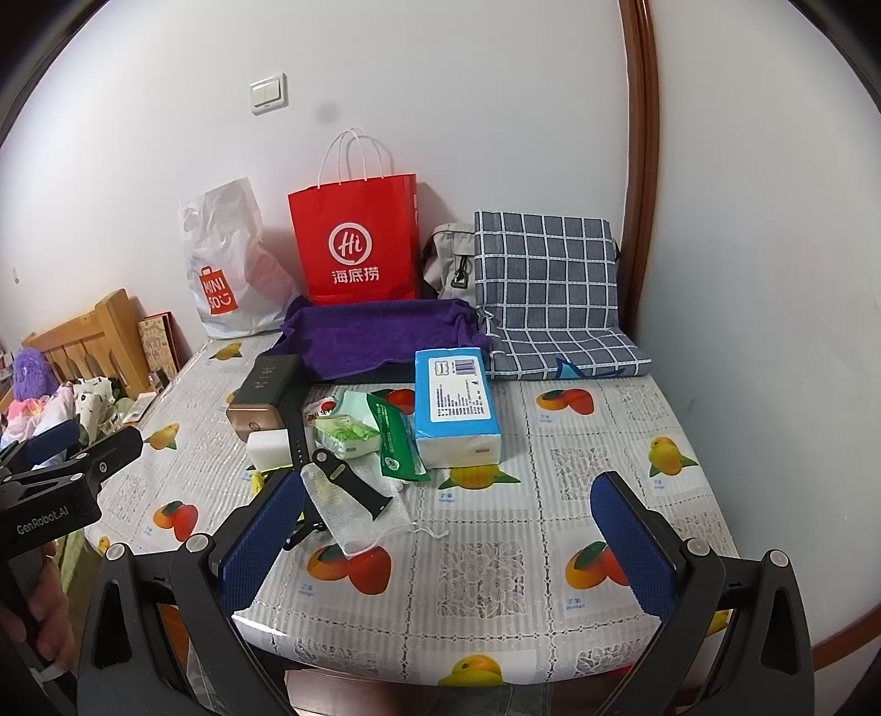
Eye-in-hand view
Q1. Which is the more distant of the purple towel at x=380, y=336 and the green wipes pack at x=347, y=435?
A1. purple towel

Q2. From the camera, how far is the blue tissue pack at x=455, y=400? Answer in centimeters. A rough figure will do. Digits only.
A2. 38

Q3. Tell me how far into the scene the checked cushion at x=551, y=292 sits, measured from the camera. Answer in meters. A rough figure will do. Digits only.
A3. 0.57

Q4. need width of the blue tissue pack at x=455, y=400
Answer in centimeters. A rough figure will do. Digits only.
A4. 9

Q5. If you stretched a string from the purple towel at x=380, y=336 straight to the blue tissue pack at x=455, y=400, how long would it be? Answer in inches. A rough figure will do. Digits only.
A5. 11

